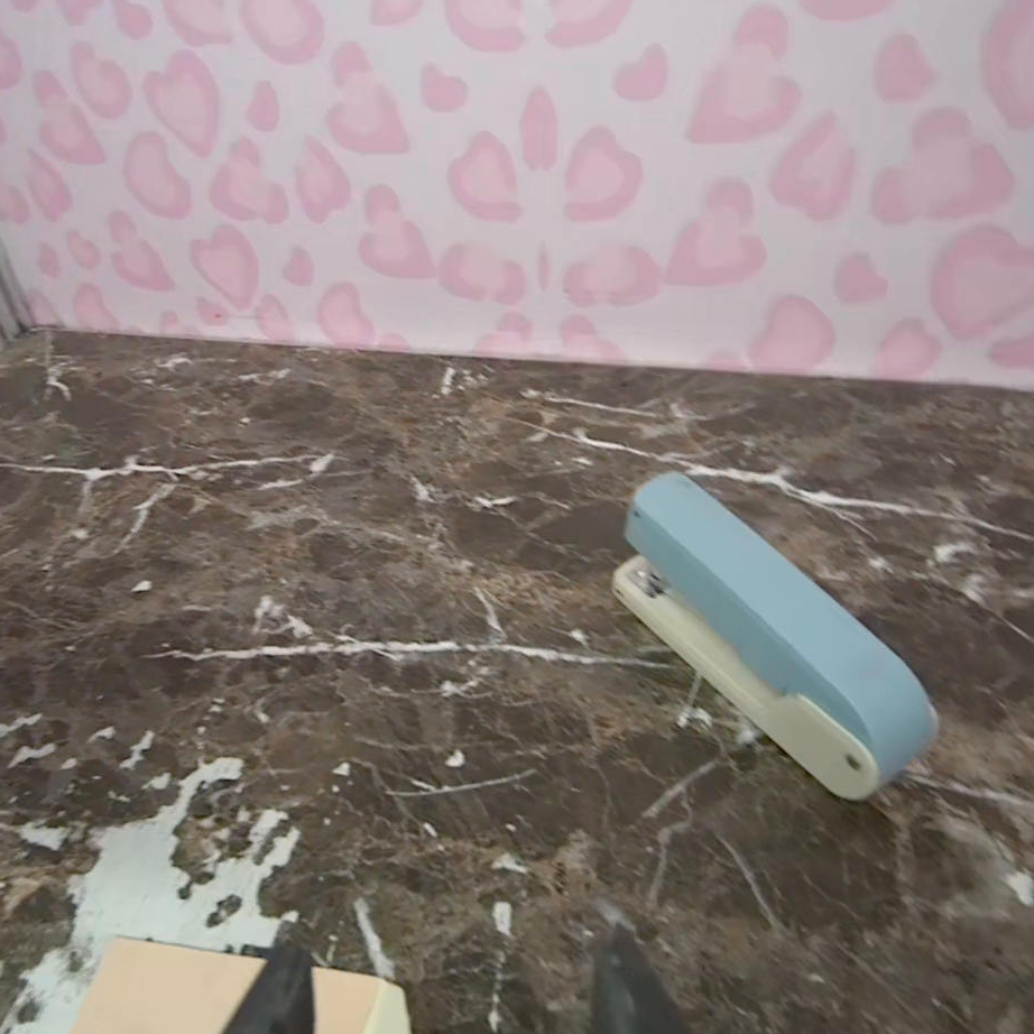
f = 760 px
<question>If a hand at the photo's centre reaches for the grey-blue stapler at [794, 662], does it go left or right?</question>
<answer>right</answer>
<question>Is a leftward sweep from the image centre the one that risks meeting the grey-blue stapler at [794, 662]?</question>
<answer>no</answer>
